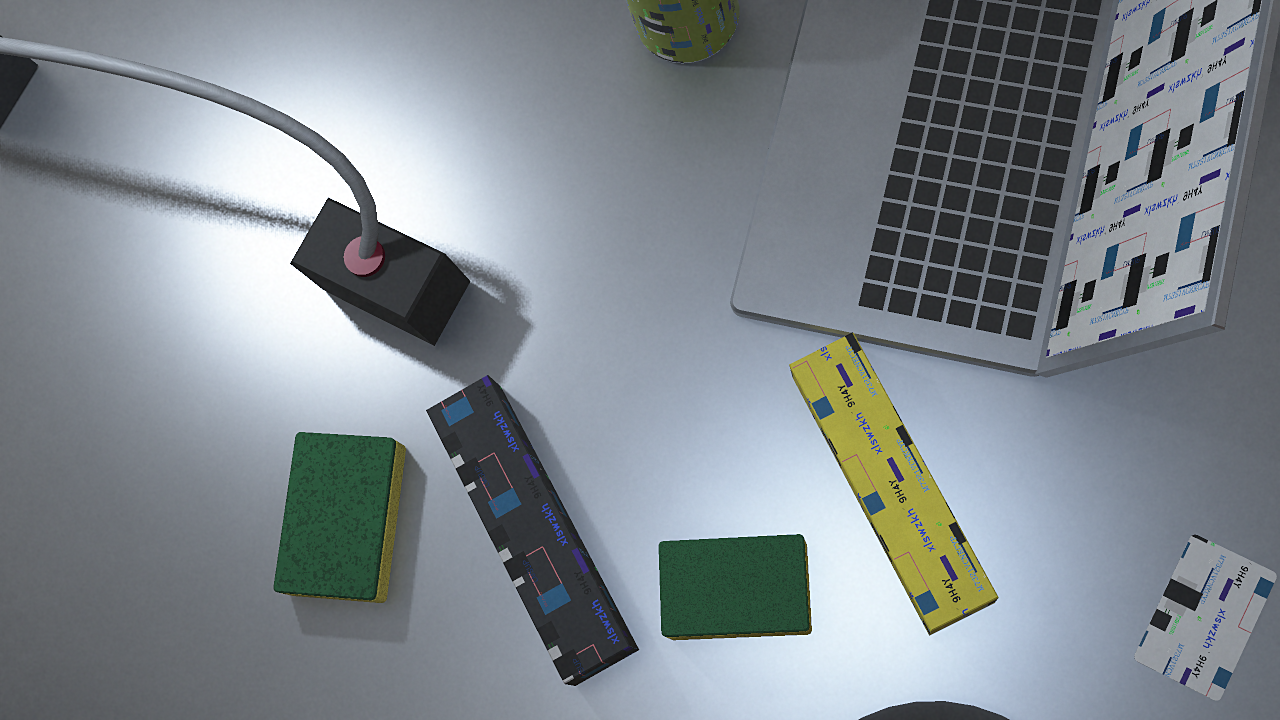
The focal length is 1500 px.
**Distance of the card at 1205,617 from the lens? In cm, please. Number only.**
90.6

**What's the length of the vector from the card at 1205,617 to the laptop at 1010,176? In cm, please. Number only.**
30.1

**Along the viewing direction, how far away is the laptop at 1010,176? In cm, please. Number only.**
98.0

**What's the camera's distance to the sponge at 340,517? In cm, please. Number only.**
98.1

